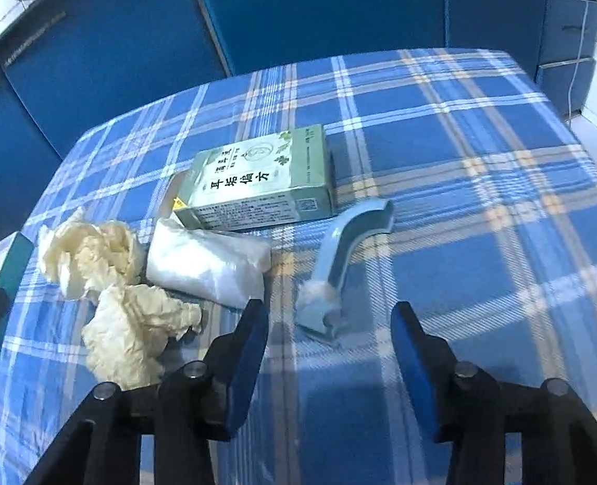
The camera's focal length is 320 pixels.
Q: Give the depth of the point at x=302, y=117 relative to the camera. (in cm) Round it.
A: about 23 cm
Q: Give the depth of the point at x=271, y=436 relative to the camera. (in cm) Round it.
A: about 12 cm
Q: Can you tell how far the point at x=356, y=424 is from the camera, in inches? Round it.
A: about 4 in
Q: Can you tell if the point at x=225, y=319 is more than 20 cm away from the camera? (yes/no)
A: no
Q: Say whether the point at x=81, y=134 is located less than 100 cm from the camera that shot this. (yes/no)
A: yes
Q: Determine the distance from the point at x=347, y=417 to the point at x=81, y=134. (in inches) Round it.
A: about 25 in
